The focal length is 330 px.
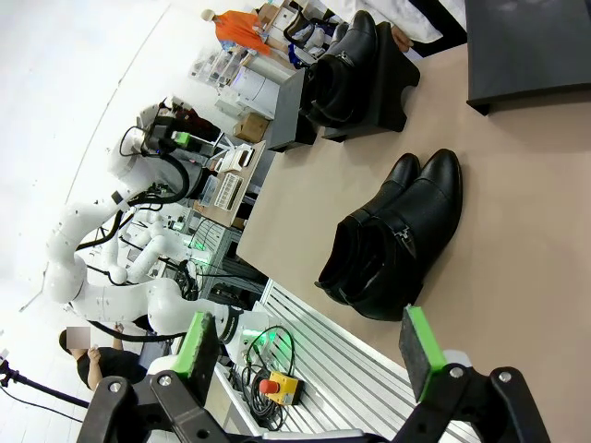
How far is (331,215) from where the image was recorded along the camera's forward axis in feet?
2.46

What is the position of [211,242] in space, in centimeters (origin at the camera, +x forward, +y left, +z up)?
(225.0, 58.8, -9.7)

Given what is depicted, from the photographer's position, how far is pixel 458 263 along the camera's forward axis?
41.4 centimetres

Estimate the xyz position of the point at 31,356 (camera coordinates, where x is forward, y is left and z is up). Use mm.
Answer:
(3227, 3547, -1723)

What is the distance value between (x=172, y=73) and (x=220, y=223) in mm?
3470

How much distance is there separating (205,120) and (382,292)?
5.03m

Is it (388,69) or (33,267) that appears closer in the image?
(388,69)

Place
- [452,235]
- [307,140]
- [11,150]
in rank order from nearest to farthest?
[452,235], [307,140], [11,150]

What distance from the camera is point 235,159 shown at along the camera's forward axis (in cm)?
247.5

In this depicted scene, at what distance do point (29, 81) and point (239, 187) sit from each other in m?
4.15

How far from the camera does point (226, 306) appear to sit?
1.03 metres

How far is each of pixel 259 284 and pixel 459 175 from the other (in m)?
1.84

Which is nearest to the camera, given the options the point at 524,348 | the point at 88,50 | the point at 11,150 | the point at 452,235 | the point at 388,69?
the point at 524,348

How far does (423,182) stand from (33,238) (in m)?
4.99

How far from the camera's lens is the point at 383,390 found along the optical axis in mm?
591

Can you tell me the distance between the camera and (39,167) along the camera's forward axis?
143.23 inches

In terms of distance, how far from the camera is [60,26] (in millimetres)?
3418

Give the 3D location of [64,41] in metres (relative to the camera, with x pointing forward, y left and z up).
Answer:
(3.510, 3.425, 2.748)

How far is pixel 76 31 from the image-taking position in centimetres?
356.7

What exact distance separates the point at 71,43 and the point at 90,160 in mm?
1856

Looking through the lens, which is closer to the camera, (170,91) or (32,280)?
(32,280)

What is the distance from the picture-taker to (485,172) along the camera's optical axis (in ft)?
1.39

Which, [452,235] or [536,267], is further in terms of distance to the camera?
[452,235]
